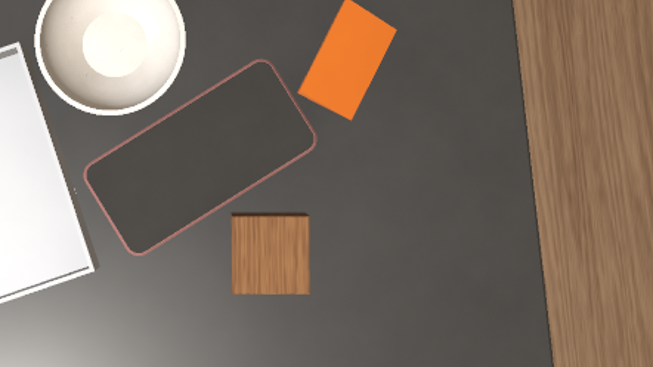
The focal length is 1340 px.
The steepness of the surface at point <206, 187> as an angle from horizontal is 0 deg.
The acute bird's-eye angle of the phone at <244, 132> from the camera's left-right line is 32 deg.
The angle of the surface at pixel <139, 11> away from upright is 57 deg.
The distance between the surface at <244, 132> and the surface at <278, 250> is 9 cm.
